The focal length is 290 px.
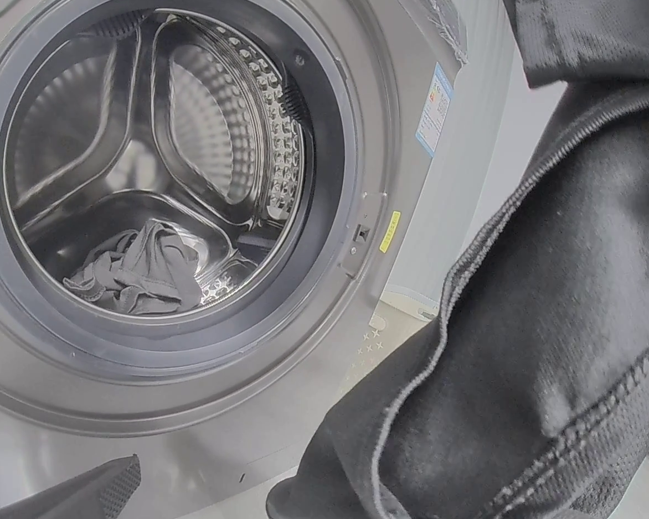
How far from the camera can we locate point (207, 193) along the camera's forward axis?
19.92 inches

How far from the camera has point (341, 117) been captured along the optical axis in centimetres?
27.2

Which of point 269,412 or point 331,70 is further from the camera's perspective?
point 269,412

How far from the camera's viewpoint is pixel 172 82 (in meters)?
0.400

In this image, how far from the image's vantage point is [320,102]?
0.275 meters

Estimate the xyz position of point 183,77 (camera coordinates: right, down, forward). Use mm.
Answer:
(-219, -318, 415)

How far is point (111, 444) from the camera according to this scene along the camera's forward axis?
18.4 centimetres

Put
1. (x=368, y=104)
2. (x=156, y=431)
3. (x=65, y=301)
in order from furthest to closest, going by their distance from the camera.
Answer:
(x=368, y=104) > (x=156, y=431) > (x=65, y=301)

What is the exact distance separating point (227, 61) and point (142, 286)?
1.389 feet

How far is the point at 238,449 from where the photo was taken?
326 millimetres

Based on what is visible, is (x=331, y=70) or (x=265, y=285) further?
(x=265, y=285)

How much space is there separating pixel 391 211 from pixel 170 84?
0.396 meters

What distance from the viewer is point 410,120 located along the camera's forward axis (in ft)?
1.141

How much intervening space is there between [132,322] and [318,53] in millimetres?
310

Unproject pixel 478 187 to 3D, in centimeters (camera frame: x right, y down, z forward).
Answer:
(121.8, -59.3, 220.1)

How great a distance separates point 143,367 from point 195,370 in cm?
5.3

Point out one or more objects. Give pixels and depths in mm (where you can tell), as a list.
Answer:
- hanging garment (559, 356)
- drum (182, 144): 436 mm

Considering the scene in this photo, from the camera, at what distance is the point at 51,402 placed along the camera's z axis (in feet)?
0.466
